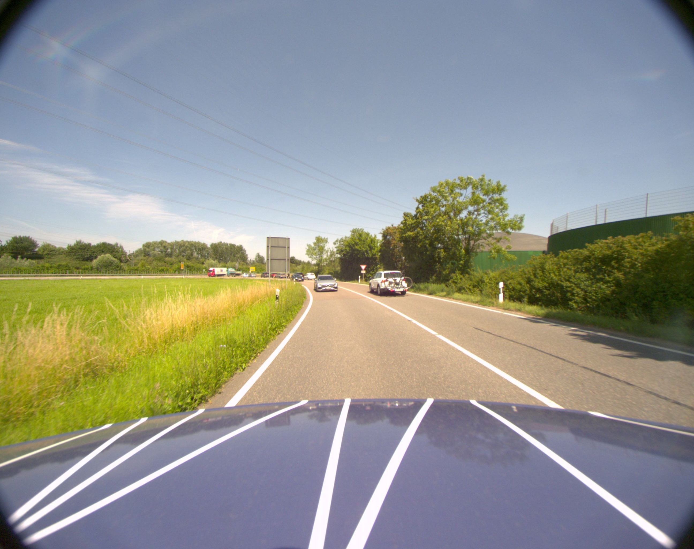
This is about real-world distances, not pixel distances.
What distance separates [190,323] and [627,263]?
12.6 meters

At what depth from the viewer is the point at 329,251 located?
60.4m

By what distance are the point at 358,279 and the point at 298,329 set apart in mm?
31357

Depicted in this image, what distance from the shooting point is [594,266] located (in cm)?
842

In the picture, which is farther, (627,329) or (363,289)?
(363,289)

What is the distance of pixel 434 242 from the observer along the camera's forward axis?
19123 mm

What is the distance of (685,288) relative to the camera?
609 centimetres

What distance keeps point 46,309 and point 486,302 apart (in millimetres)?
26860

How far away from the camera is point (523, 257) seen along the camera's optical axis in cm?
3093

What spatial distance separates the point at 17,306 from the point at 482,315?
29939 mm

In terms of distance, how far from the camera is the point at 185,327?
591 centimetres

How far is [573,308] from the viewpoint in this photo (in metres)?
8.19

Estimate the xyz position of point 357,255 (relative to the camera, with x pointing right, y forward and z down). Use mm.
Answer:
(1409, 38084, -3401)

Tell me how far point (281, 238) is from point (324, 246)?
4112 cm

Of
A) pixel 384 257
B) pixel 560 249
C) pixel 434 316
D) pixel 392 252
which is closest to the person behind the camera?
pixel 434 316

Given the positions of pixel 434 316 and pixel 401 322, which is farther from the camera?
pixel 434 316

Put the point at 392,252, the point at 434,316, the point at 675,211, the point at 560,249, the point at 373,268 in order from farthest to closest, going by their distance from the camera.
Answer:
1. the point at 373,268
2. the point at 392,252
3. the point at 560,249
4. the point at 675,211
5. the point at 434,316

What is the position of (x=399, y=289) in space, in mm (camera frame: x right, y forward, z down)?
(3057, 14434, 737)

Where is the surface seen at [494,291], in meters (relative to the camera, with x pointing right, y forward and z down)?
(7.63, 12.69, 0.73)

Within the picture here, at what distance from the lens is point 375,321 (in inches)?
330

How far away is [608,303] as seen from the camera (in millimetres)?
7545

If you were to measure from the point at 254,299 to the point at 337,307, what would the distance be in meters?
3.87

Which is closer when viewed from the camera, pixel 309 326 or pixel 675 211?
pixel 309 326
